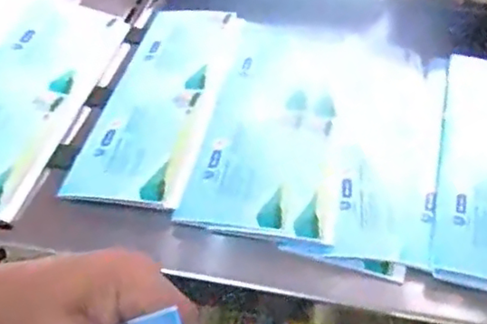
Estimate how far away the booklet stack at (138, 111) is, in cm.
67.7
